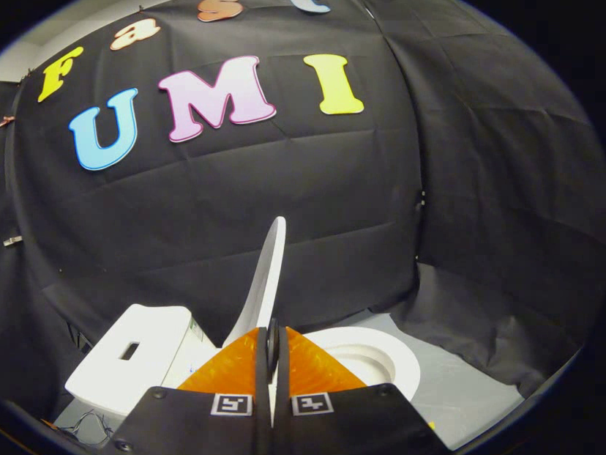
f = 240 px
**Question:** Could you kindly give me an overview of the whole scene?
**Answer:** A wide-angle view shows a gripper with orange fingers and black-and-white square markers reaching toward a white toilet-like object on a grey surface. Its lid is raised, and a white box-shaped part with a dark slot sits to the left. Black cloth hangs behind and to the right, with large colourful letters fixed near the top.

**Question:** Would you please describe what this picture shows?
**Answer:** A gripper with orange fingers points toward a white toilet-like object with a raised lid, in front of a black cloth backdrop with colourful letters.

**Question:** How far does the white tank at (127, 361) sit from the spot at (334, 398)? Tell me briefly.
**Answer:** I'd say 16.5 inches.

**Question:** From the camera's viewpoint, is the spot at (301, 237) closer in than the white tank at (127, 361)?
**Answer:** no

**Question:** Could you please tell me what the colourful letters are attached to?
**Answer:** The black cloth backdrop

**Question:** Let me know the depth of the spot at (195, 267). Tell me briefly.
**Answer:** That's 28.7 inches.

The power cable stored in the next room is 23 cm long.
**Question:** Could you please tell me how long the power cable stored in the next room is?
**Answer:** The power cable is 23 cm long.

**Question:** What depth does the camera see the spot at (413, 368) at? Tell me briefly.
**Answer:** I'd say 14.0 inches.

